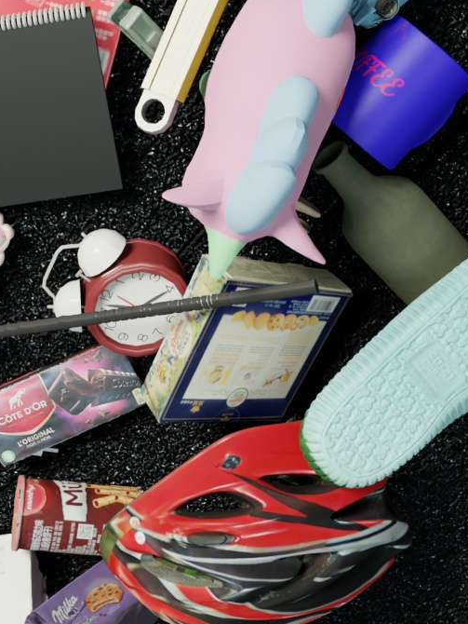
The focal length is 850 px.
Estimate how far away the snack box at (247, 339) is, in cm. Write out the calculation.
Edge pixels: (148, 406), (350, 289)
True size ≈ 19.9 cm
Size in the image = √((350 - 148)² + (406 - 289)²) = 233 px
Distance from the camera = focal length × true size / size in the image = 850 × 19.9 / 233 = 72.6 cm
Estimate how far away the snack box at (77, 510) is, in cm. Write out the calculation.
Edge pixels: (17, 479), (143, 491)
True size ≈ 12.2 cm
Size in the image = √((143 - 17)² + (491 - 479)²) = 127 px
Distance from the camera = focal length × true size / size in the image = 850 × 12.2 / 127 = 81.7 cm
